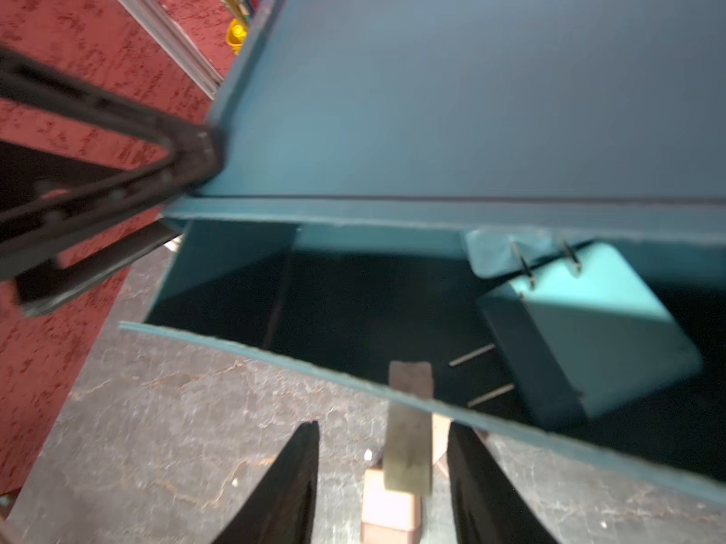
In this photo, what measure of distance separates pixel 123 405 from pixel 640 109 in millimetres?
544

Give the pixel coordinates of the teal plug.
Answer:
[609, 324]

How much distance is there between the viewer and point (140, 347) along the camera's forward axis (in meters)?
0.438

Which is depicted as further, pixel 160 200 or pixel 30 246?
pixel 160 200

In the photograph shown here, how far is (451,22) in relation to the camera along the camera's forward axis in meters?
0.098

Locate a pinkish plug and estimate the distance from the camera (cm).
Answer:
(389, 509), 22.4 cm

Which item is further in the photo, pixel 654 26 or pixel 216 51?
pixel 216 51

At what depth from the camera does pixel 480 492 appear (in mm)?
67

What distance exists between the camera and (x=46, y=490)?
1.357ft

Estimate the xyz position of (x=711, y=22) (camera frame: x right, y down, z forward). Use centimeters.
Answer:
(7.9, -5.3, 6.4)

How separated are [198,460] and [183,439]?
3.4cm

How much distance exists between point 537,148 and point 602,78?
23 millimetres

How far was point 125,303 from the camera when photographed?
488 millimetres

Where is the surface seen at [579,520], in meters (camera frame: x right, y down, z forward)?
(0.145, 0.155, 0.198)

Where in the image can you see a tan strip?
(408, 424)

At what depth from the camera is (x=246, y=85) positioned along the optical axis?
0.417 ft

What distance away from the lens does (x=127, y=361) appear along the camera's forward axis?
439 mm

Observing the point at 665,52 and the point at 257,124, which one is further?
the point at 257,124

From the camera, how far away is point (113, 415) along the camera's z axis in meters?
0.413

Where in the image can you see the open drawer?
(278, 346)

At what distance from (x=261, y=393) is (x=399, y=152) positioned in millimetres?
313
